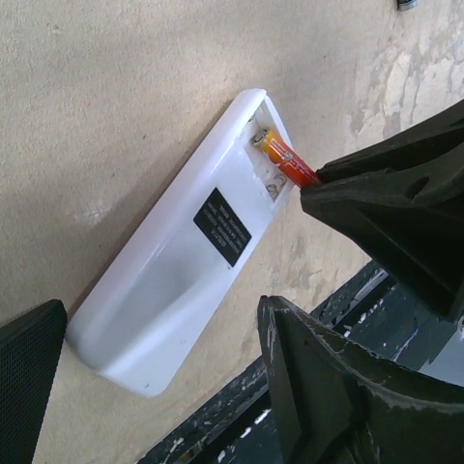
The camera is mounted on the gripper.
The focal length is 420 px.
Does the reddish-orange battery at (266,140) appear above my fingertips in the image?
yes

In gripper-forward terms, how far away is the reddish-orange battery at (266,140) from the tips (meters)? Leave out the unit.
0.07

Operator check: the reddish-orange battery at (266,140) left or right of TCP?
right

